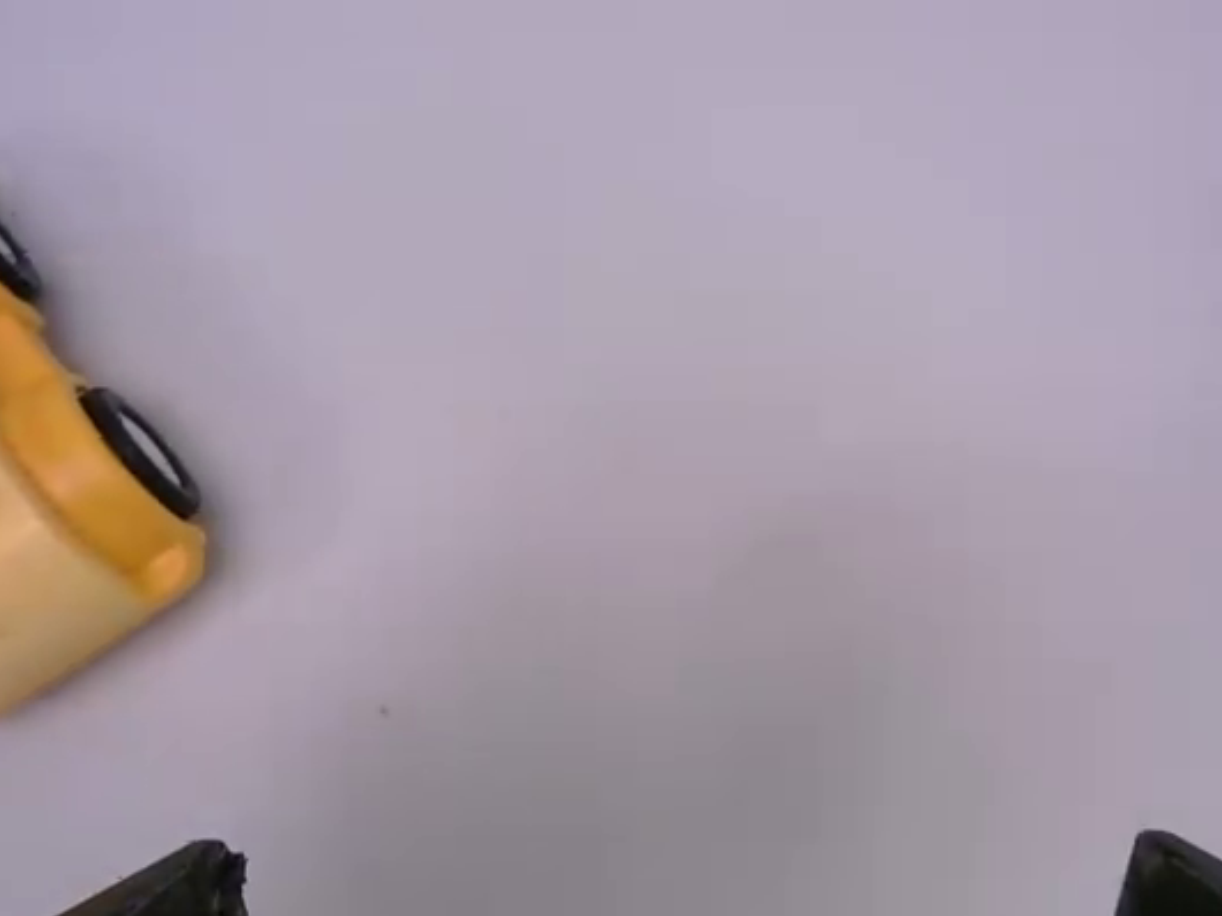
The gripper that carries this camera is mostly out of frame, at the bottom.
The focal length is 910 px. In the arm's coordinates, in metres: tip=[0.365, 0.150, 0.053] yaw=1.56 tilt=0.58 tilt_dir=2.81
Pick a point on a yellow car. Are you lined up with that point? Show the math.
Yellow car: at (67, 507)
Where the gripper would land: (594, 773)
Offset right in the image ≈ -0.085 m
Offset up in the image ≈ 0.047 m
Image right, in the arm's axes = (cos(yaw), sin(yaw)) = (cos(1.56), sin(1.56)) = (0.011, 1.000)
Image up, in the arm's axes = (-sin(yaw), cos(yaw)) = (-1.000, 0.011)
Move = offset right × image right + offset up × image up = -0.085 × (0.011, 1.000) + 0.047 × (-1.000, 0.011) = (-0.048, -0.084) m
New position = tip + move = (0.365, 0.150) + (-0.048, -0.084) = (0.317, 0.066) m
Length of the move = √((-0.048)² + (-0.084)²) = 0.097 m
Lined up (within 0.02 m)? 0.097 ≥ 0.02, so no
